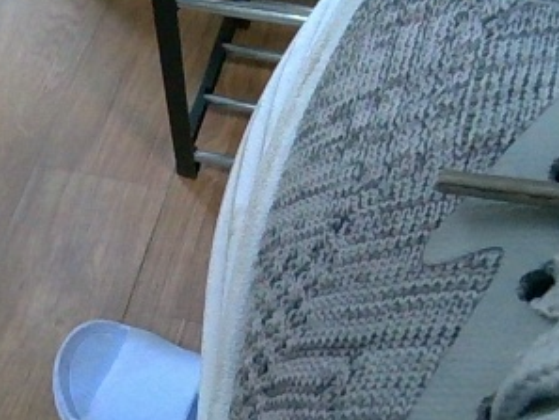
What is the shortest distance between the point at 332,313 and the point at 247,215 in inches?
1.41

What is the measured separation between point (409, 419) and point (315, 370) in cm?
1.4

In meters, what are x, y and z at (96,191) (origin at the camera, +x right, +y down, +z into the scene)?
(-0.174, -0.019, 0.707)

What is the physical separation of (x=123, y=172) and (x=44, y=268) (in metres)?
0.123

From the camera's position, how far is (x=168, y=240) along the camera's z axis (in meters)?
0.677

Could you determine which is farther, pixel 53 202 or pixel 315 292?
pixel 53 202

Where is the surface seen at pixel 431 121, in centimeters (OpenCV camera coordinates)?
(1.8, -1.0, 9.8)

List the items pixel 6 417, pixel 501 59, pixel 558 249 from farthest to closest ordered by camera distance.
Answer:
1. pixel 6 417
2. pixel 501 59
3. pixel 558 249

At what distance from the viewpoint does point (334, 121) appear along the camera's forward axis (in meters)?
0.110

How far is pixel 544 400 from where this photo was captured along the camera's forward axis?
68 millimetres

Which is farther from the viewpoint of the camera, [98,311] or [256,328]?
[98,311]

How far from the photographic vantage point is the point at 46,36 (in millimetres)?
821

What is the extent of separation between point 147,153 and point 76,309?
0.175 metres

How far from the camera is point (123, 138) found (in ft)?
2.431

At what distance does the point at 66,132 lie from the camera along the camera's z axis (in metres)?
0.747

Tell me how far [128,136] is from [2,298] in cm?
20.4

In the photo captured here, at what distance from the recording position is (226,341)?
0.106 meters

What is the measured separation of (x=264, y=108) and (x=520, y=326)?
2.77 inches

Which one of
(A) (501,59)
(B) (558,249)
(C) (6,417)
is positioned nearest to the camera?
(B) (558,249)

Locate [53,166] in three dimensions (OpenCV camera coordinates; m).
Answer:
(-0.221, -0.043, 0.723)

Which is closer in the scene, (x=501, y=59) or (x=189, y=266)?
(x=501, y=59)

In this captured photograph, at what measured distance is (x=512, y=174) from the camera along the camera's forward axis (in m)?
0.087

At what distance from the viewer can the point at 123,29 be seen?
0.824 meters
